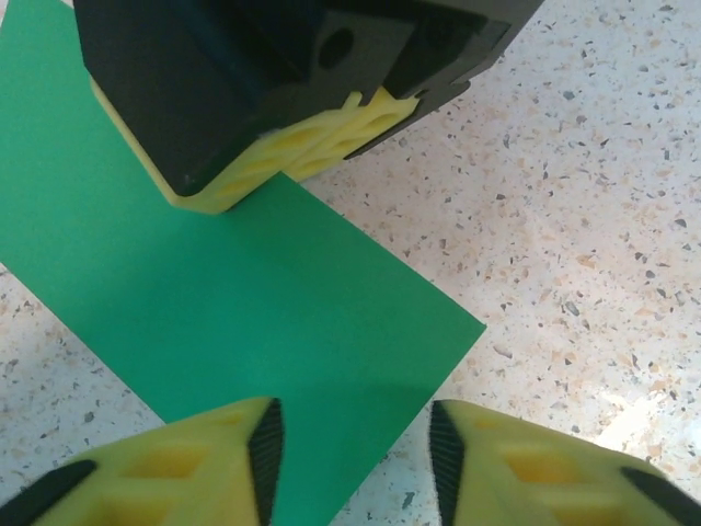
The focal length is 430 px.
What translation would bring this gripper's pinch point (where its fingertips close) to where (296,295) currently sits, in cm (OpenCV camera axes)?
(-1.5, -2.6, 1.8)

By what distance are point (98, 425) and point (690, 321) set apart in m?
0.199

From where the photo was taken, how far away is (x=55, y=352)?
0.501 ft

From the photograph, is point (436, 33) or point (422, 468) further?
point (422, 468)

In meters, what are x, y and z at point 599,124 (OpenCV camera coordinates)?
(0.089, -0.049, 0.150)

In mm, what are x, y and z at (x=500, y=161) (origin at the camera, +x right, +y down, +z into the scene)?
(53, -36, 151)

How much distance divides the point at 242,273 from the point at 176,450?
5.3 cm

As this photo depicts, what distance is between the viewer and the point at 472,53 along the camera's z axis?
74mm

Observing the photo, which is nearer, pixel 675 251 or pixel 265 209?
pixel 265 209

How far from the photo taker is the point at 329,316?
0.110 metres

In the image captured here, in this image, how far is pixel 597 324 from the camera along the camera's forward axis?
136 millimetres

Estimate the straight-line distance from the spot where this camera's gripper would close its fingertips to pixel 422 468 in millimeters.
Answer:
54

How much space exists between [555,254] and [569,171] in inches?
1.21

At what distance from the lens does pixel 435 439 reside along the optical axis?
89mm

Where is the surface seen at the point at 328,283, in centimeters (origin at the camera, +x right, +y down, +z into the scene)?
(-0.6, 0.5, 10.9)

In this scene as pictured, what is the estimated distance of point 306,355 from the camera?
4.37 inches

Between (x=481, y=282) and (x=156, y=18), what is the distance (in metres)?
0.116

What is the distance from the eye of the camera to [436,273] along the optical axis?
0.145m

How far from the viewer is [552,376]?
5.29 inches

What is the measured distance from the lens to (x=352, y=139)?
0.331ft

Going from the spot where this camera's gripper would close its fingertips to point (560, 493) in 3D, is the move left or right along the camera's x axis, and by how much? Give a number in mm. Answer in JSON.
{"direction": "right", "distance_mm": 27}

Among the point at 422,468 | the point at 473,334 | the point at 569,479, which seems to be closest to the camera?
the point at 569,479

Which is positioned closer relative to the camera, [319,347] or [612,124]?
[319,347]

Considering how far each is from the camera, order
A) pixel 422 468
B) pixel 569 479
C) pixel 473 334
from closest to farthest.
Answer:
pixel 569 479, pixel 473 334, pixel 422 468

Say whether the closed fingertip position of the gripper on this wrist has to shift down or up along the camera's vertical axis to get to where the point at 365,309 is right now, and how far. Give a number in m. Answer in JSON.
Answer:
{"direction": "up", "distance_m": 0.022}
